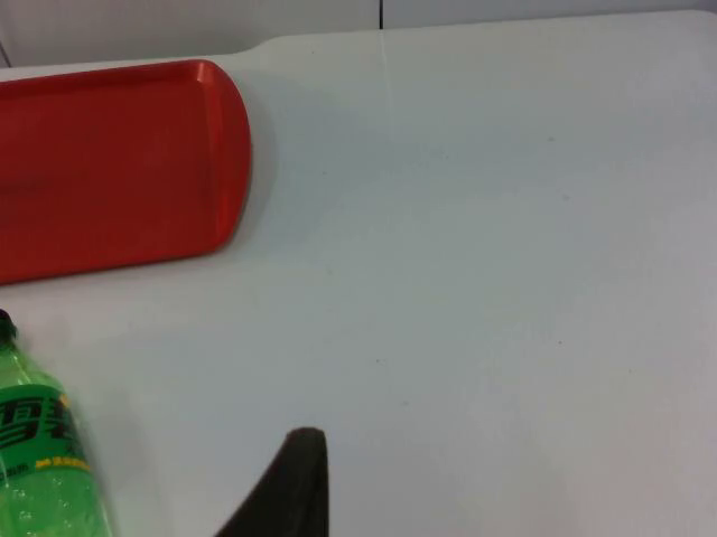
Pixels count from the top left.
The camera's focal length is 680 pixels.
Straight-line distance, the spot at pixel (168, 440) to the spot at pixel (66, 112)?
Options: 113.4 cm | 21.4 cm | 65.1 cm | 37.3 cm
37.3 cm
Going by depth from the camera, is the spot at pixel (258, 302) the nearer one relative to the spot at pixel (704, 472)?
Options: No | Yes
No
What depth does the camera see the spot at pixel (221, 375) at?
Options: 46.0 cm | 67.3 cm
46.0 cm
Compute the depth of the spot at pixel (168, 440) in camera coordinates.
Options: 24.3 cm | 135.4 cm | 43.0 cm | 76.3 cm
43.0 cm
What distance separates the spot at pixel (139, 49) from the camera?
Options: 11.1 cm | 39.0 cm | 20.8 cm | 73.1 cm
73.1 cm
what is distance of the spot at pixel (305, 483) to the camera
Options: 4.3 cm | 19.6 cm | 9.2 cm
9.2 cm
